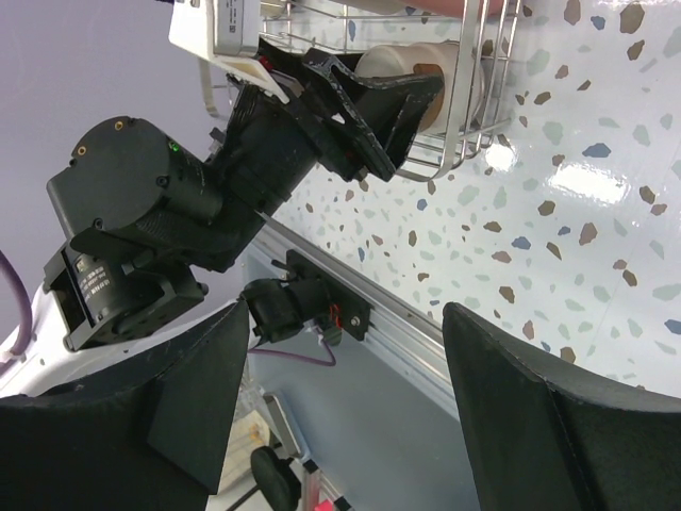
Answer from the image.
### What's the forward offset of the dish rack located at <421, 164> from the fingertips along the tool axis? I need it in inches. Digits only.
11.1

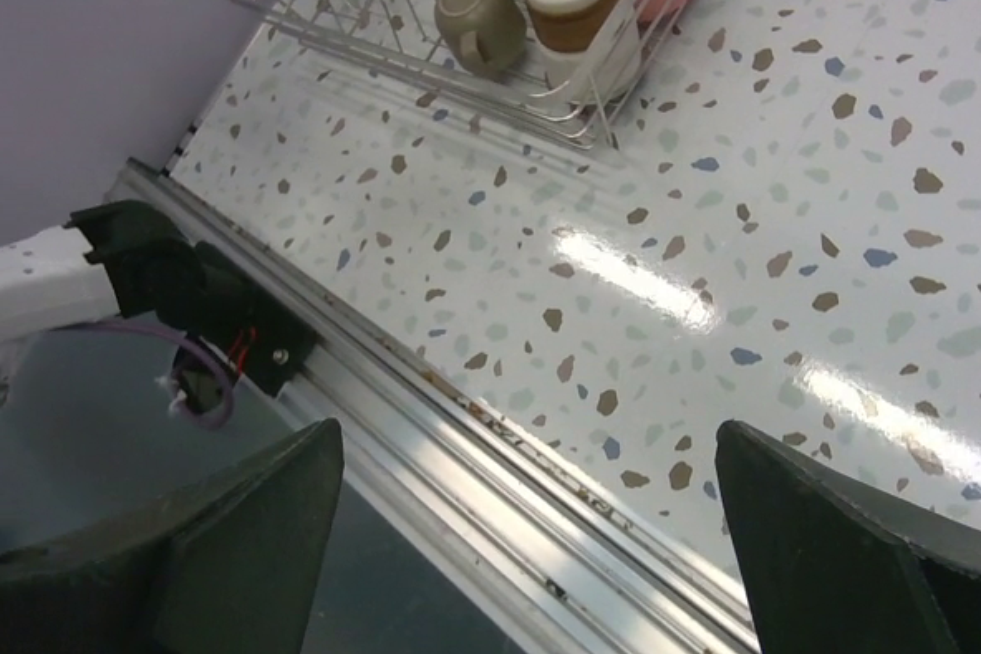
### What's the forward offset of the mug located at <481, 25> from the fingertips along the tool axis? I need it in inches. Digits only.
16.8

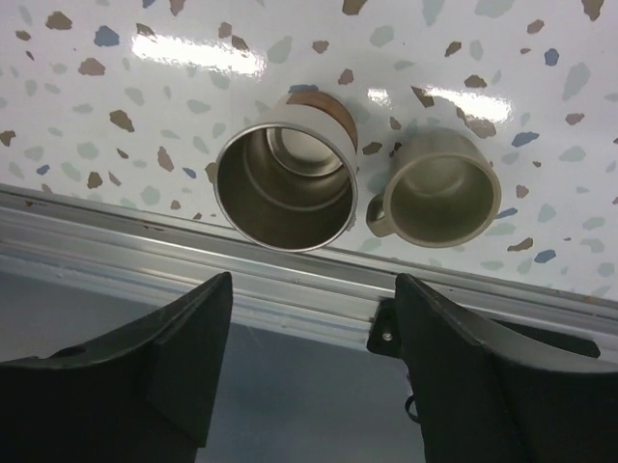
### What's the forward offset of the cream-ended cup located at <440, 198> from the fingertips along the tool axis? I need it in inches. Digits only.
4.4

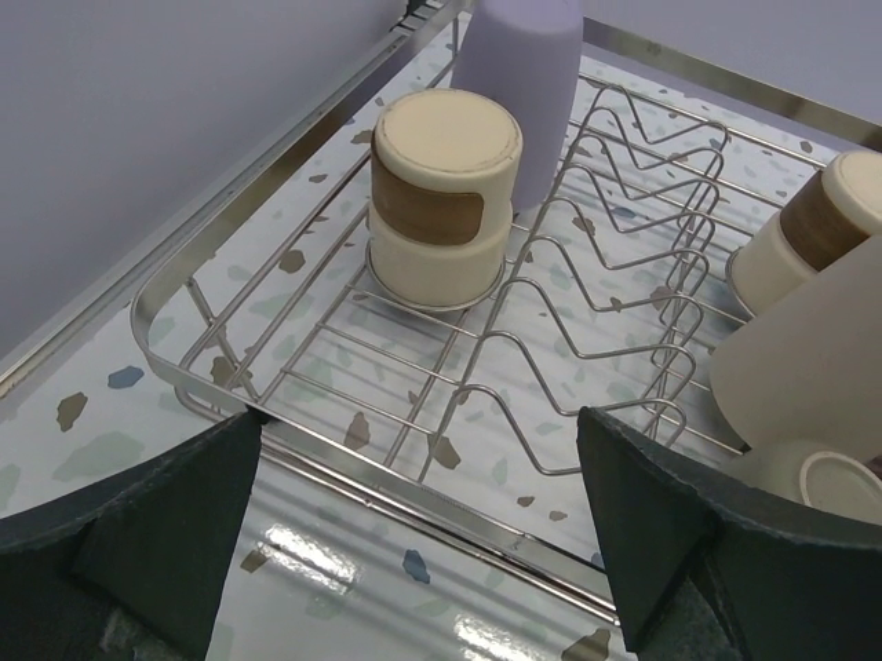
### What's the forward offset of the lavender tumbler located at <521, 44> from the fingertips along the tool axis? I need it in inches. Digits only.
7.2

